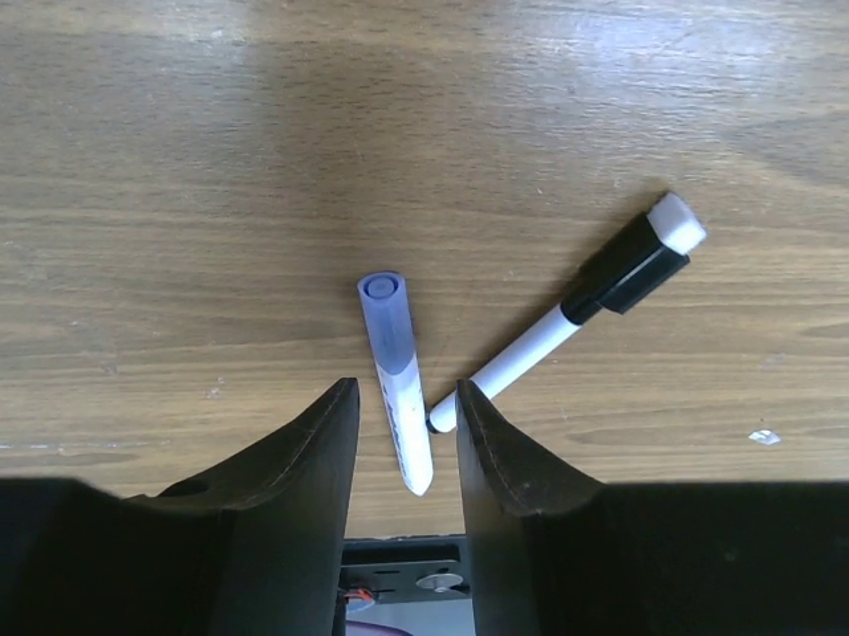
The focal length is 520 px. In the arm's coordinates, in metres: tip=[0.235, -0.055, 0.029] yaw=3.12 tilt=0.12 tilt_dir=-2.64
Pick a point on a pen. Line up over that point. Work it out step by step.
Pen: pixel (381, 290)
Going straight down, the gripper lands at: (404, 370)
Error right in the picture ≈ -0.005 m
Error up in the picture ≈ 0.029 m
Picture right, in the arm's axes = (cos(yaw), sin(yaw)) = (cos(3.12), sin(3.12)) = (-1.000, 0.022)
Picture up, in the arm's axes = (-sin(yaw), cos(yaw)) = (-0.022, -1.000)
Move = error right × picture right + error up × picture up = -0.005 × (-1.000, 0.022) + 0.029 × (-0.022, -1.000) = (0.004, -0.029) m
Target = tip + move = (0.235, -0.055) + (0.004, -0.029) = (0.239, -0.084) m
Distance to move = √(0.004² + (-0.029)²) = 0.029 m
Lined up already (within 0.02 m)? 0.029 ≥ 0.02, so no
